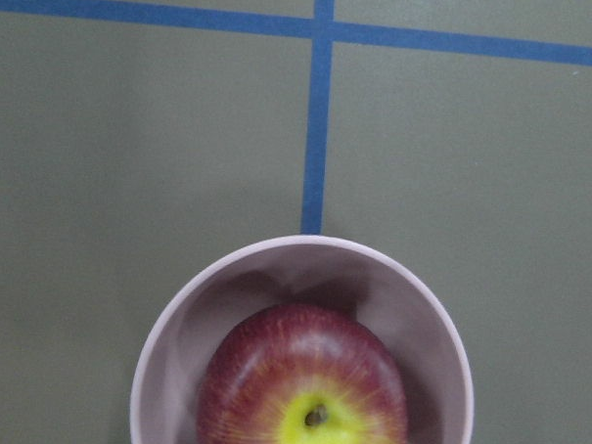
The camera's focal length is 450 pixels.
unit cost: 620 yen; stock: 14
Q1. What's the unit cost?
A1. 620 yen

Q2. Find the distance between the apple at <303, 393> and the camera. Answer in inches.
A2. The apple at <303, 393> sits about 6.4 in away.

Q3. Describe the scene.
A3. A red and yellow apple sits in a pale pink bowl, seen from above and cut off at the bottom of the photo. The bowl rests on a plain grayish surface. Strips of blue tape cross on the surface above the bowl.

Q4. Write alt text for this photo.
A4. Top-down view of a red apple in a pink bowl on a gray surface marked with blue tape.

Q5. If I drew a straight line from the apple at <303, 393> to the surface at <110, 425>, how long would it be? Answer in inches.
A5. Straight line: 4.1 in.

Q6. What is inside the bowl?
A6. An apple is in the bowl.

